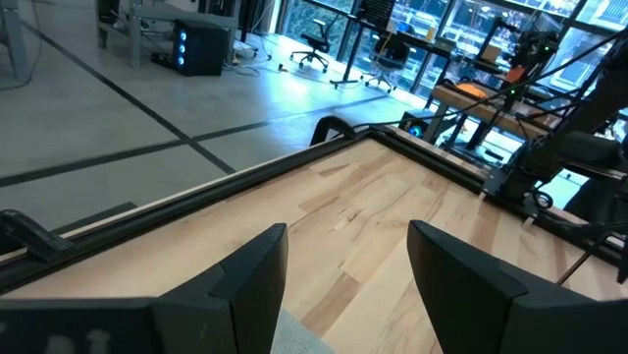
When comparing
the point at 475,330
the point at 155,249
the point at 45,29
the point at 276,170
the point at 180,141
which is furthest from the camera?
the point at 45,29

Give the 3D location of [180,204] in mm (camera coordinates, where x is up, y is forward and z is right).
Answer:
(-31, 418, -181)

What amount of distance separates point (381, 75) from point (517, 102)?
290.3 centimetres

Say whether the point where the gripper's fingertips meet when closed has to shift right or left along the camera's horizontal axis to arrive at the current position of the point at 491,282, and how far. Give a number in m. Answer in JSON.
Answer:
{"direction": "right", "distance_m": 0.025}

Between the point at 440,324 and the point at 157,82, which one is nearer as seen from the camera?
the point at 440,324

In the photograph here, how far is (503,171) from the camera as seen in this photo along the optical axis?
0.836 m

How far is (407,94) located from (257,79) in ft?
7.306

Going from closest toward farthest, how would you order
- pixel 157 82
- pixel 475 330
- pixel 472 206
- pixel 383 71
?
pixel 475 330 < pixel 472 206 < pixel 157 82 < pixel 383 71

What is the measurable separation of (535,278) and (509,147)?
12.892 ft

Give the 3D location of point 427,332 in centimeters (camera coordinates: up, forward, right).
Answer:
(-17.9, 37.1, 12.9)

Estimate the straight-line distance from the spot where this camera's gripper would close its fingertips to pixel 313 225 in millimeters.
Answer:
369

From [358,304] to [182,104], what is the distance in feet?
8.618

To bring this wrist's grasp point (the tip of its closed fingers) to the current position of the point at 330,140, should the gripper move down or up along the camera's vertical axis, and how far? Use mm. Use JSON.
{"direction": "up", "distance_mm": 111}

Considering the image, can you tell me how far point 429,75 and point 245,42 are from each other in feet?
8.798

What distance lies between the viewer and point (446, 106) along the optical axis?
205.6cm

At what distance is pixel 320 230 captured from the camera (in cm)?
46.9

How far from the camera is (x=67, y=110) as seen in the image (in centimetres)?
206.9

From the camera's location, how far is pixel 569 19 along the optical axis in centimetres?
345.2

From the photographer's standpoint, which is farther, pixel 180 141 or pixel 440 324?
pixel 180 141

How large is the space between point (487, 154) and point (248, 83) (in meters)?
2.641

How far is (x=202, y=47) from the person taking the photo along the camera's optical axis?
3092mm

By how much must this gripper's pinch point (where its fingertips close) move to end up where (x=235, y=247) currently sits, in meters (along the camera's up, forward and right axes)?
(-0.064, 0.285, -0.111)

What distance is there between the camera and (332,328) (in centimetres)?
33.9

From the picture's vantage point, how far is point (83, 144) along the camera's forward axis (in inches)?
71.69

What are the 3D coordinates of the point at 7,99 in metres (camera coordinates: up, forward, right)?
(0.504, 1.978, -1.947)

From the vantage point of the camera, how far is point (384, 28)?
12.540 ft

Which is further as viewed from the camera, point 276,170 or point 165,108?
point 165,108
